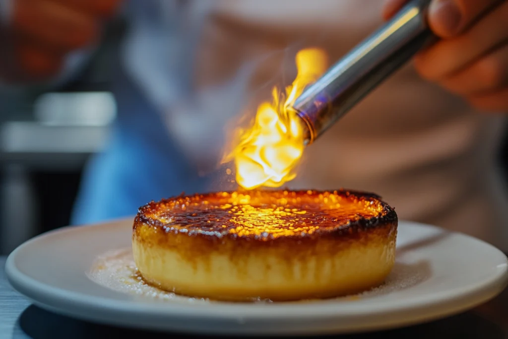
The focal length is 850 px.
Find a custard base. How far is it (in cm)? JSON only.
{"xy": [265, 265], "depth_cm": 31.8}
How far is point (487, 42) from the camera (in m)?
0.420
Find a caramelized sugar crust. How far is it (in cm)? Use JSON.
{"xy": [267, 243], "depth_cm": 31.9}
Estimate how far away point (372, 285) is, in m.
0.337
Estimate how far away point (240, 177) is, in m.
0.397
